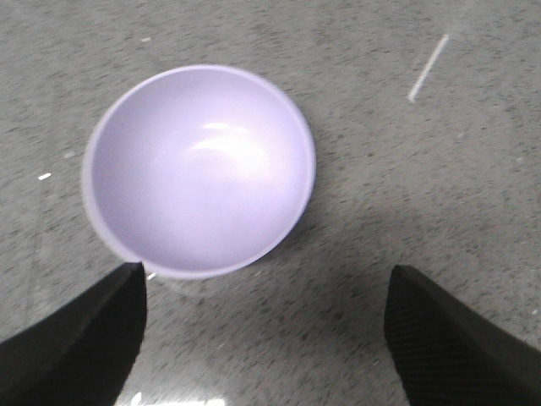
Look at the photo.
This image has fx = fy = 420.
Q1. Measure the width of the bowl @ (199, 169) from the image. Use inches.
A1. 5.4 inches

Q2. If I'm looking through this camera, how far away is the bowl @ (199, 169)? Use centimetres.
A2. 29.5 centimetres

